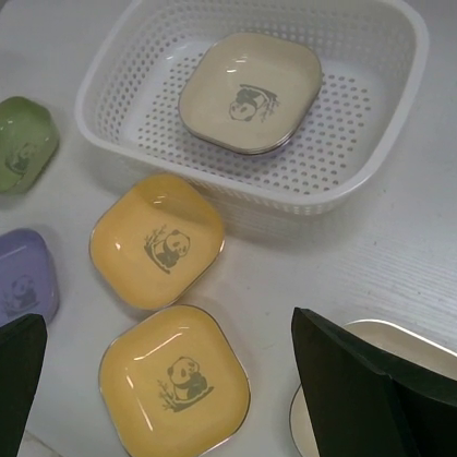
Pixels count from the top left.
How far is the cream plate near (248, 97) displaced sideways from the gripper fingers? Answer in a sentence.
The off-center distance of the cream plate near (248, 97) from the gripper centerline is 8.4 cm to the right.
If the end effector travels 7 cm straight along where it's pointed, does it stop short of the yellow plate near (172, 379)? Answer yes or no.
Yes
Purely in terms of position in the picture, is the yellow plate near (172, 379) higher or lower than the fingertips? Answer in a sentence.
In the picture, the yellow plate near (172, 379) appears lower than the fingertips.
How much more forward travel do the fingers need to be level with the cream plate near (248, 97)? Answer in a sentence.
The forward distance from the fingertips along the approach axis to the cream plate near (248, 97) is 39.8 cm.
